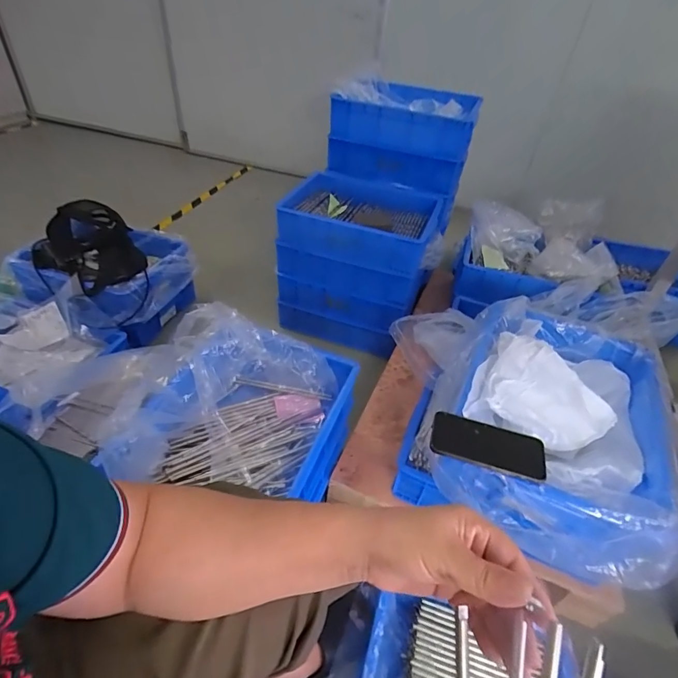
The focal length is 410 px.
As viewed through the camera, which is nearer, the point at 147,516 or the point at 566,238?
the point at 147,516

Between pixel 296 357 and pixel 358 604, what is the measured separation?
0.457 metres

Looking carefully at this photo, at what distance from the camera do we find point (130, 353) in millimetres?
998

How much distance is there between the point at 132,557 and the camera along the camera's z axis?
0.334m

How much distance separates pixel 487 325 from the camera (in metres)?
0.789

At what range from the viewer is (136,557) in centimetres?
33.2

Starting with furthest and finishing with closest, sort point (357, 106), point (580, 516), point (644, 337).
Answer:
point (357, 106) > point (644, 337) > point (580, 516)

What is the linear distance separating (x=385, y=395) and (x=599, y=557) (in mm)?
565

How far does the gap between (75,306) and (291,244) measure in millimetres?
621

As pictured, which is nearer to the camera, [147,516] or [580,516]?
[147,516]

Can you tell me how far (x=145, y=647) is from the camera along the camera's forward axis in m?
0.341

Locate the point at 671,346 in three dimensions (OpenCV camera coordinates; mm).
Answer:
(1191, 27, 1471)

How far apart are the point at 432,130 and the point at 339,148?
0.881ft

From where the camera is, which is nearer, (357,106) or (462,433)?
(462,433)

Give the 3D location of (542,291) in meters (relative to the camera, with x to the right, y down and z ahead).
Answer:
(0.533, -0.125, 1.074)

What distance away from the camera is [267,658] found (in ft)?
1.226

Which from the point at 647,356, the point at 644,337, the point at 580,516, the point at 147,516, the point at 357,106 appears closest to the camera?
the point at 147,516

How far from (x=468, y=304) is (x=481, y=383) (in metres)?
0.504

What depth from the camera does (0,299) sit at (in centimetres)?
115.3

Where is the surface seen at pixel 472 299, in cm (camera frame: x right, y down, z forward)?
(37.4, -11.0, 115.2)

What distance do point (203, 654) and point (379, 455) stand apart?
22.80 inches

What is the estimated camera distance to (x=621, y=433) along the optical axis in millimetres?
740

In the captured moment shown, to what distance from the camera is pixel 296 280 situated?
1204 millimetres
